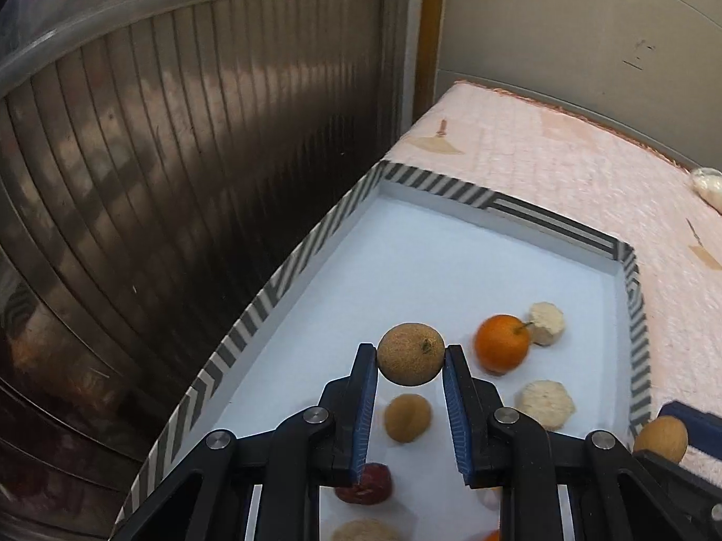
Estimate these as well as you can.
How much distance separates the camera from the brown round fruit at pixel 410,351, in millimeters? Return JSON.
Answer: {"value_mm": 111}
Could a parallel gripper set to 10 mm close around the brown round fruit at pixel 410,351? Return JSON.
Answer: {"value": false}
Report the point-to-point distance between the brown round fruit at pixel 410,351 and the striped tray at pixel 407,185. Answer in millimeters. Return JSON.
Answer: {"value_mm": 181}
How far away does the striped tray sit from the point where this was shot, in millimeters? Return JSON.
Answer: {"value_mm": 260}
